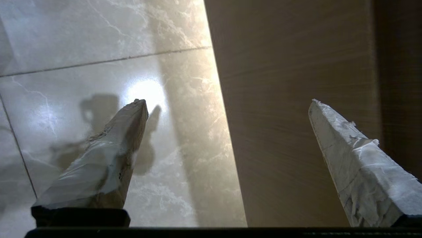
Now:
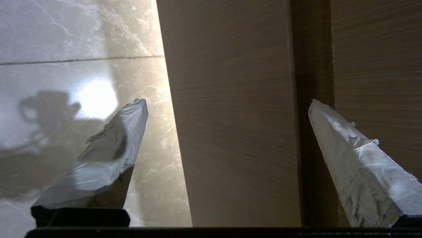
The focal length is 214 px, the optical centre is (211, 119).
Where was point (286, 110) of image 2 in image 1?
[360, 83]
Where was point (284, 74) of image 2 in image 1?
[358, 42]
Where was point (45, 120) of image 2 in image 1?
[106, 114]
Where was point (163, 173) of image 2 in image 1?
[211, 163]
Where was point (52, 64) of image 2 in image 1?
[109, 63]
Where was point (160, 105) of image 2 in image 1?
[206, 96]
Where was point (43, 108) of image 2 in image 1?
[104, 104]
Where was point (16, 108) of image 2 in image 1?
[84, 105]
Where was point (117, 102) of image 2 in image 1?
[165, 96]
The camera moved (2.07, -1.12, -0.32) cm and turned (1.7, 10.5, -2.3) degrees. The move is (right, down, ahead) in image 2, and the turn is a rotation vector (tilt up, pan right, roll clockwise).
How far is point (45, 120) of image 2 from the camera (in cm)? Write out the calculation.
In image 1: (106, 114)
Lens distortion: small
Without the rotation = (106, 114) rotated by (-1.7, -10.5, 2.3) degrees = (52, 115)
Disparity in x = 52 − 45 = 7 px, too small to triangulate
Estimated depth ≈ 47.0 cm
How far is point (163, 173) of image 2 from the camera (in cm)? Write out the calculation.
In image 1: (211, 163)
Lens distortion: small
Without the rotation = (211, 163) rotated by (-1.7, -10.5, 2.3) degrees = (169, 170)
Disparity in x = 169 − 163 = 6 px, too small to triangulate
Estimated depth ≈ 63.0 cm
